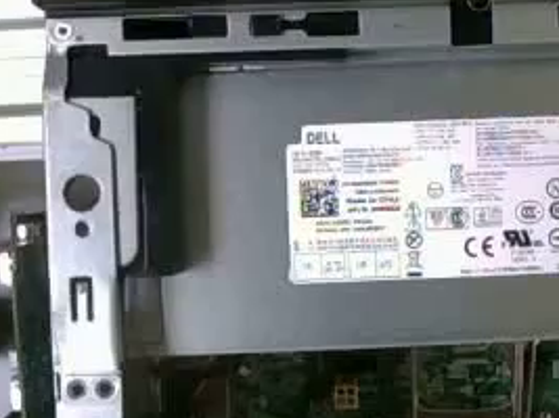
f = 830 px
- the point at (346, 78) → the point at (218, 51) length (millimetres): 35
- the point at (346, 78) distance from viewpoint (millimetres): 223
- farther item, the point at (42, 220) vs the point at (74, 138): point at (42, 220)
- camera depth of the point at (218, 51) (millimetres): 214
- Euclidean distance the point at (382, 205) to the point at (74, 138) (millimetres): 82
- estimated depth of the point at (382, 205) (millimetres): 222
